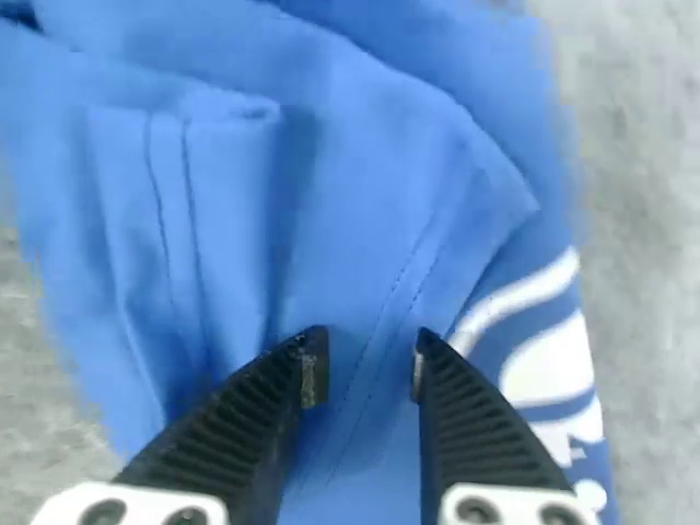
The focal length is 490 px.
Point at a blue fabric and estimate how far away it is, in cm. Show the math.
Position in the image: (361, 164)
Endpoints: (38, 262), (578, 262)
Apparent size = 578 − 38 = 540 px
True size ≈ 13.3 cm
Depth = focal length × true size / apparent size = 490 × 13.3 / 540 = 12.1 cm
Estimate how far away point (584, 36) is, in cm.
11.2
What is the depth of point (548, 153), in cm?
12.0
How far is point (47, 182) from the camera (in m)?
0.112
